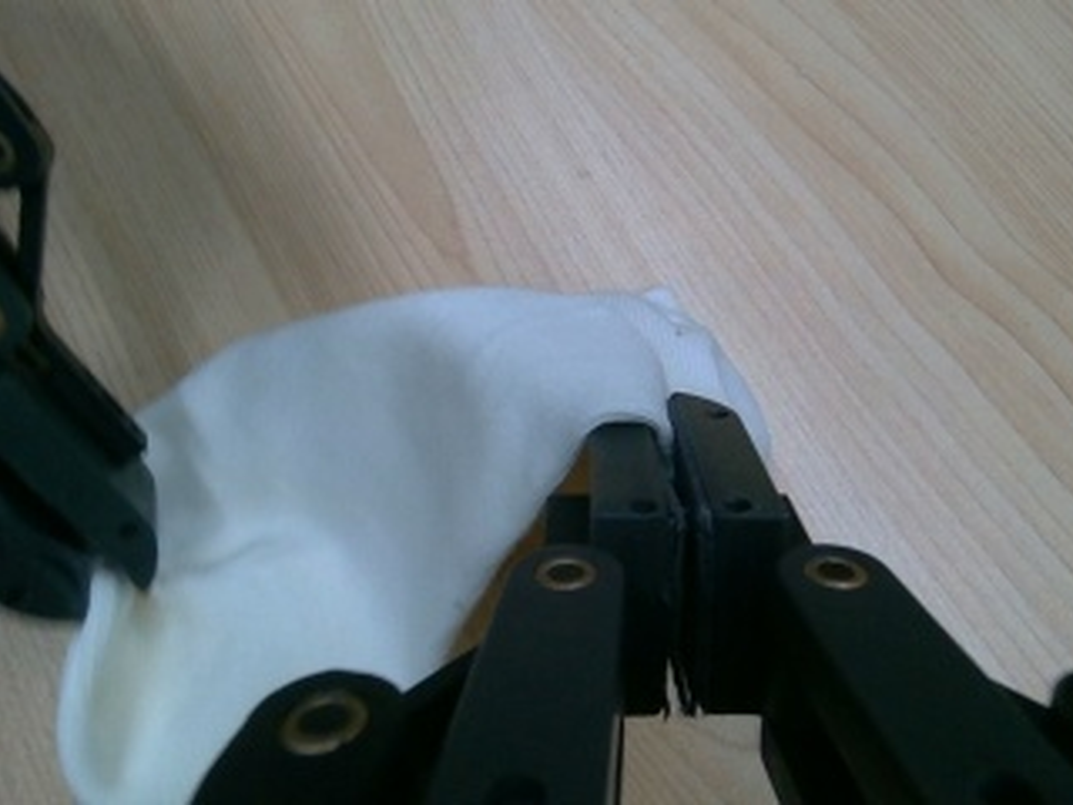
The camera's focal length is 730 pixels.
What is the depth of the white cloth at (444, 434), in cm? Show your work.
Actual size ≈ 13.1 cm
Opposite edges: (62, 689), (656, 293)
Apparent size = √((656 - 62)² + (689 - 293)²) = 714 px
Depth = focal length × actual size / apparent size = 730 × 13.1 / 714 = 13.4 cm
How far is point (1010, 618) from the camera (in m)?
0.158
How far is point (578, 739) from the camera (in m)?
0.051
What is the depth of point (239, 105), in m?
0.170
